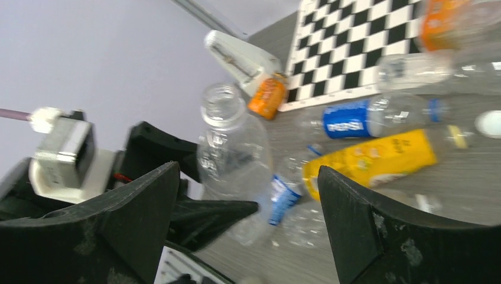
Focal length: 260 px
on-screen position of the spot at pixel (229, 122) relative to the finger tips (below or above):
Above.
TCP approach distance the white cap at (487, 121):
12.7 cm.
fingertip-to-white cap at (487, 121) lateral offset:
Right by 28.0 cm.
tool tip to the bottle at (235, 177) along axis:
2.9 cm.
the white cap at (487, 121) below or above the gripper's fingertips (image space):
Above.
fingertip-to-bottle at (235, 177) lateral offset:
Left by 1.0 cm.
